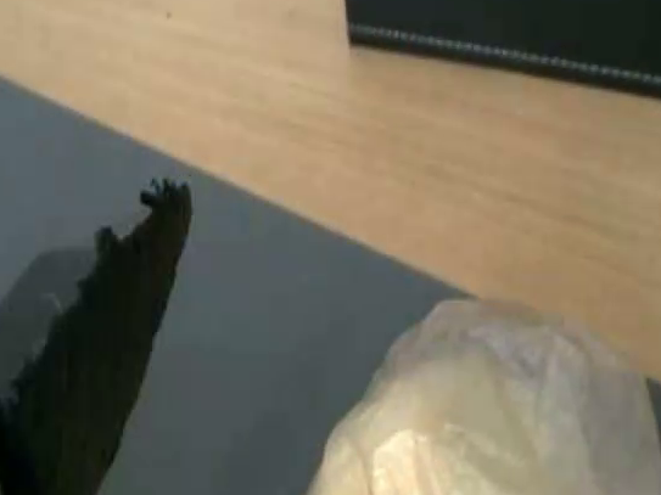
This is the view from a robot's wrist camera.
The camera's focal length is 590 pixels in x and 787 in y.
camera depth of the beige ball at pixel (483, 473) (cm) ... 12.1
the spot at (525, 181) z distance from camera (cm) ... 26.0
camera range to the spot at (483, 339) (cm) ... 13.8
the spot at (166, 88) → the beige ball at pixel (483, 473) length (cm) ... 28.0
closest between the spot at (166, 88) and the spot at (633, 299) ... spot at (633, 299)
